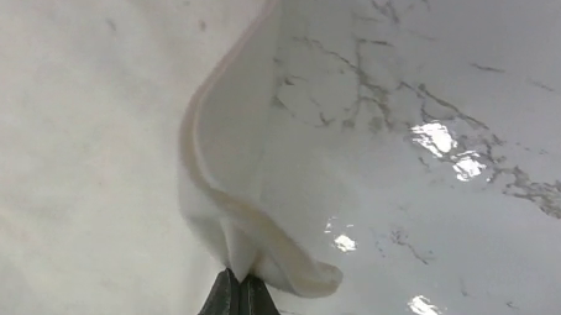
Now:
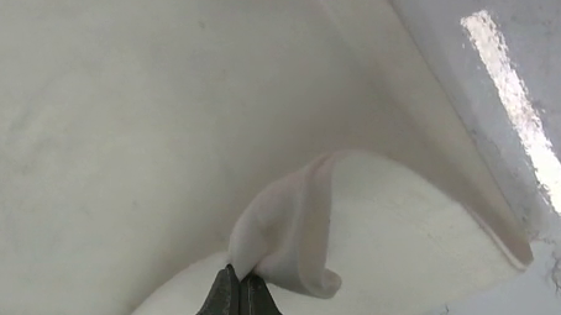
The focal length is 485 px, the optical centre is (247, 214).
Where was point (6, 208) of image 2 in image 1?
out of view
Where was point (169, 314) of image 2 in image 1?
out of view
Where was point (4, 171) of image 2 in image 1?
out of view
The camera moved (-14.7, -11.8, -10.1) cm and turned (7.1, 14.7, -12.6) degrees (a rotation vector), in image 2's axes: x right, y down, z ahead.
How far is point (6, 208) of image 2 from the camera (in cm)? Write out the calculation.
Match in image 1: out of view, so can't triangulate
Depth by eye ~ 30.0 cm
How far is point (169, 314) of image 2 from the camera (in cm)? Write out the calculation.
Match in image 1: out of view, so can't triangulate
Depth by eye ~ 29.5 cm
